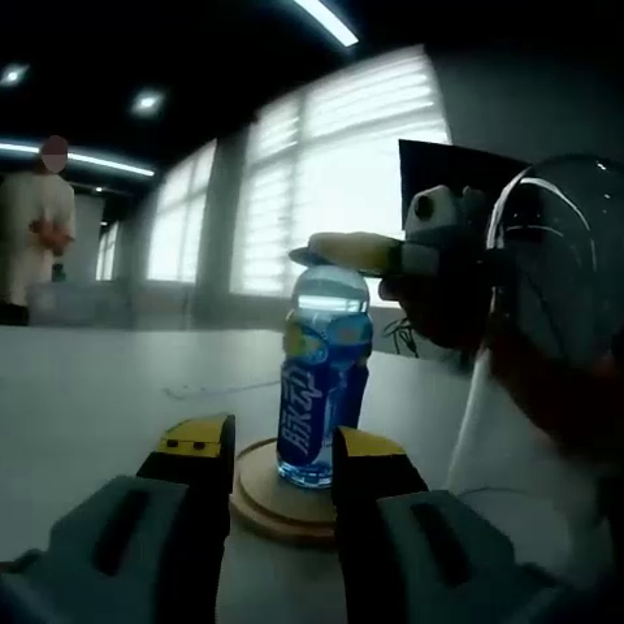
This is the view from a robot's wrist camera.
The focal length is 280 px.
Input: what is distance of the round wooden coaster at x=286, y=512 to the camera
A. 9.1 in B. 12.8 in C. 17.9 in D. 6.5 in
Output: D.
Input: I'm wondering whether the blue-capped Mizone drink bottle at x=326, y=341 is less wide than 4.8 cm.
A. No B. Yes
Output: A.
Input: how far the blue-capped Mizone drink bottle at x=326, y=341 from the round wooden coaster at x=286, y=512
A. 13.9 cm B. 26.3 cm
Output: A.
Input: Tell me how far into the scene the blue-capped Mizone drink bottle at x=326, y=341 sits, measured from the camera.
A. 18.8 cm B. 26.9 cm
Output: A.
